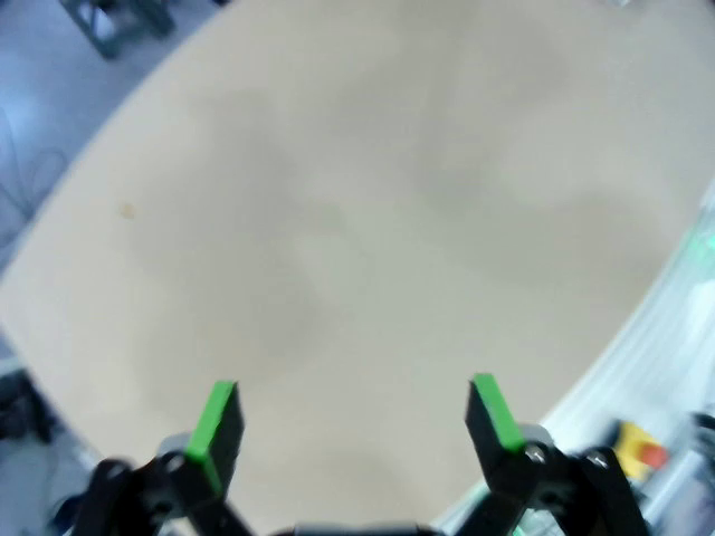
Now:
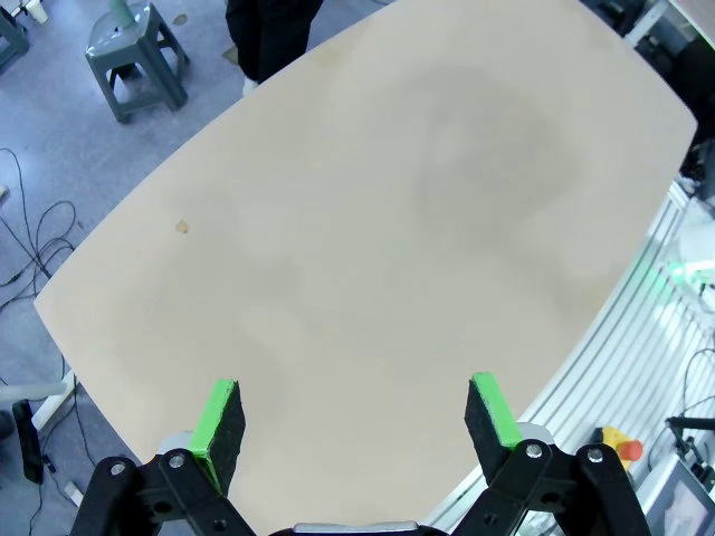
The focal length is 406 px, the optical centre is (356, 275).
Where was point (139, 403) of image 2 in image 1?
[103, 413]
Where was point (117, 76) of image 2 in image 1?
[99, 9]
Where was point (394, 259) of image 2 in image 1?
[387, 246]
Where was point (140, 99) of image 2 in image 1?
[123, 31]
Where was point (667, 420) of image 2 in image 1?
[688, 417]
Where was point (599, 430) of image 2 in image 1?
[616, 424]
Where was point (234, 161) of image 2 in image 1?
[184, 122]
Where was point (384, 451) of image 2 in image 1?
[370, 471]
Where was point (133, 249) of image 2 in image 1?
[79, 240]
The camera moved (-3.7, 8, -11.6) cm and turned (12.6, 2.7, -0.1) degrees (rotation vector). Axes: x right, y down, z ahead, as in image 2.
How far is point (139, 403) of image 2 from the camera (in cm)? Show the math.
In image 1: (103, 413)
Lens distortion: too large to triangulate
Depth ≈ 45.3 cm
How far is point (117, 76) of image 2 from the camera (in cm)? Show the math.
In image 1: (99, 9)
Lens distortion: too large to triangulate
Depth ≈ 144.8 cm
